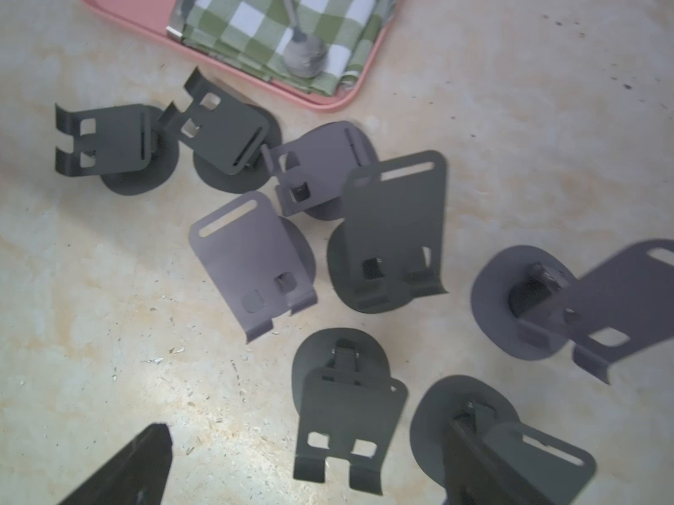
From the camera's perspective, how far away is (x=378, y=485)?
0.583 feet

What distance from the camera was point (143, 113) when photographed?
0.818 feet

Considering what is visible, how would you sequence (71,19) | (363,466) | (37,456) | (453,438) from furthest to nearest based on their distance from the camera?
(71,19) > (37,456) > (363,466) > (453,438)

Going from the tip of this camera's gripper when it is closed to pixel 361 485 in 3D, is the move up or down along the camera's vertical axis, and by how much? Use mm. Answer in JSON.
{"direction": "down", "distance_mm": 83}

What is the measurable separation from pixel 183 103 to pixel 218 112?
5.3cm

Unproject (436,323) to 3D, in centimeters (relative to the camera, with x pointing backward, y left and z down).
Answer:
(-24.5, -8.1, 5.6)

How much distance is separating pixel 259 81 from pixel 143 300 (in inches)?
8.48

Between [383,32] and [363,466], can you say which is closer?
[363,466]

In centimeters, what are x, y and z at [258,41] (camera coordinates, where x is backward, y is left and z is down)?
(-26.4, 7.3, -18.1)

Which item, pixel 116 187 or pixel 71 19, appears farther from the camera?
pixel 71 19

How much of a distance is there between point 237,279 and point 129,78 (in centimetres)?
24.5

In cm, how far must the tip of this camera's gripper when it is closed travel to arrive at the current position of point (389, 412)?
8.3

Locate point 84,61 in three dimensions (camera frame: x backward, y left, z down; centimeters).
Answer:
(-27.5, 26.1, -18.4)

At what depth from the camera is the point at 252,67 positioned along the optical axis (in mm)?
266

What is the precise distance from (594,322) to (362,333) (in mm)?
143

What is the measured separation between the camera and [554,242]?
0.26 m

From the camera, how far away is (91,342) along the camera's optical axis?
23.1cm

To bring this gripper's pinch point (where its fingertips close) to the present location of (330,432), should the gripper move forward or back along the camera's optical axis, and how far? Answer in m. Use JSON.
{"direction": "forward", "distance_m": 0.076}

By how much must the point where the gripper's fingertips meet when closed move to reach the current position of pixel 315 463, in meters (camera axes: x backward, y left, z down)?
(-0.087, 0.005, 0.074)

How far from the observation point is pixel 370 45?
10.60 inches

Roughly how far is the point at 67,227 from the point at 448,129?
0.37m

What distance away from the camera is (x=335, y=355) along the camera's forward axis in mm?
224

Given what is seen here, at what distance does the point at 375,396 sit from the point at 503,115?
0.25m

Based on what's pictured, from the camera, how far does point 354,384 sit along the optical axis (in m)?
0.15

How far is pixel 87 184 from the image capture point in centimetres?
25.5

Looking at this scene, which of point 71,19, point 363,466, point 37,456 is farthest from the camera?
point 71,19

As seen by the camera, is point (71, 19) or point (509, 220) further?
point (71, 19)
